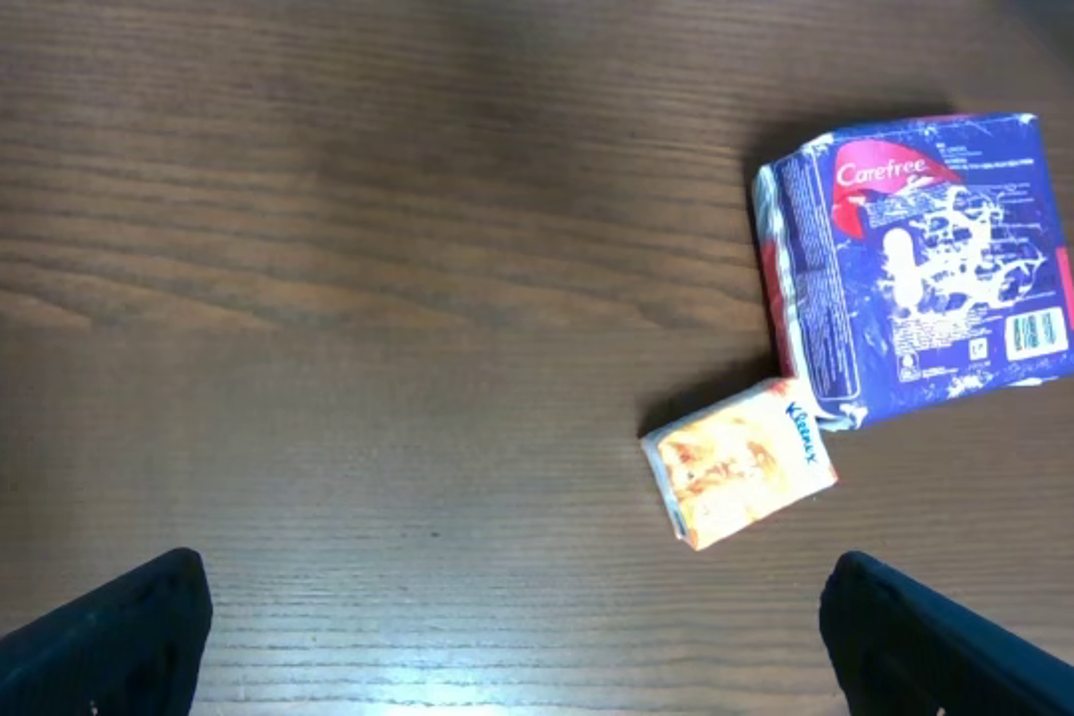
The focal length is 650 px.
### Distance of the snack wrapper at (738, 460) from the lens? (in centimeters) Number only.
28.4

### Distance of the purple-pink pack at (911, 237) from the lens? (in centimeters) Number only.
27.1

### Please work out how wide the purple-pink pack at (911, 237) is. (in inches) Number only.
5.1

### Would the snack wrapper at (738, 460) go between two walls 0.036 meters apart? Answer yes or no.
no

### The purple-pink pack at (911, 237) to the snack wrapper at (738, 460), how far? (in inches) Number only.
4.7

